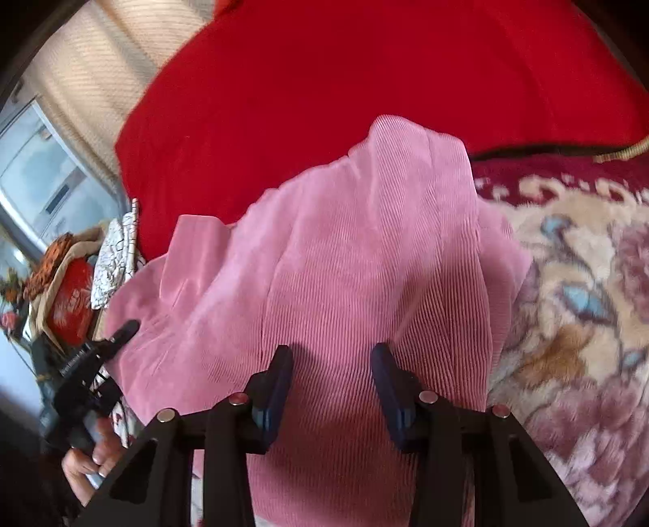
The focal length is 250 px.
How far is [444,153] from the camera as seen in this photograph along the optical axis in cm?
14.9

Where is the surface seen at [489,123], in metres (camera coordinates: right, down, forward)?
(0.191, -0.194, 0.202)

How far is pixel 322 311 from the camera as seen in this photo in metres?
0.133

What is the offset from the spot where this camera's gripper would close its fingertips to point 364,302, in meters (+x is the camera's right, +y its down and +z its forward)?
(0.017, -0.028, 0.000)

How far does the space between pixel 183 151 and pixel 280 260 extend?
48.0 centimetres

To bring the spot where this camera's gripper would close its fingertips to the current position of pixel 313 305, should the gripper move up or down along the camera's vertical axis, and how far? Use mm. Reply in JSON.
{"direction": "up", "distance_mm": 26}

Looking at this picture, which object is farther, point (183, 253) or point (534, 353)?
point (183, 253)

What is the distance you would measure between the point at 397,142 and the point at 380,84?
183mm

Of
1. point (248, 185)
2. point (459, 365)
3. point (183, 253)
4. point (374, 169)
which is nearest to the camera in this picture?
point (459, 365)

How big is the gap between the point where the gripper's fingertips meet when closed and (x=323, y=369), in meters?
0.014

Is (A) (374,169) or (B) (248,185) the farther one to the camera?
(B) (248,185)

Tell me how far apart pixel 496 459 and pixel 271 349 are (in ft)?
0.382

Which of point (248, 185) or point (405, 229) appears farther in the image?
point (248, 185)

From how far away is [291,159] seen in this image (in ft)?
1.117

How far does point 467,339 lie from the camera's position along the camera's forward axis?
97mm

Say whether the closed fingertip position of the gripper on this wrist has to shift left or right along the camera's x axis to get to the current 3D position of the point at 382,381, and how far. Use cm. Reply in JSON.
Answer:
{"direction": "right", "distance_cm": 2.0}

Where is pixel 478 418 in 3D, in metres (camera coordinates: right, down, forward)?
(0.051, 0.045, 0.065)

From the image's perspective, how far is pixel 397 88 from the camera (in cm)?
23.5

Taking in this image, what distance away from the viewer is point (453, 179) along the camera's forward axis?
0.460 feet

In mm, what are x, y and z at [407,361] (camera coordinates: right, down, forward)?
(35, 34, 105)

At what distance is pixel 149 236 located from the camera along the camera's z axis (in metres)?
0.584

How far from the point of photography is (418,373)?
10.0cm

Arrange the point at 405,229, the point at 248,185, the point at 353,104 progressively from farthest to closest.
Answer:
the point at 248,185 > the point at 353,104 > the point at 405,229

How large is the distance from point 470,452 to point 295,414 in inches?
3.08

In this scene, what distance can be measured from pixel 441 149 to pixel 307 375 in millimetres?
175

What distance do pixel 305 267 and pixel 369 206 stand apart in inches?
2.31

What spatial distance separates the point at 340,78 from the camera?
259mm
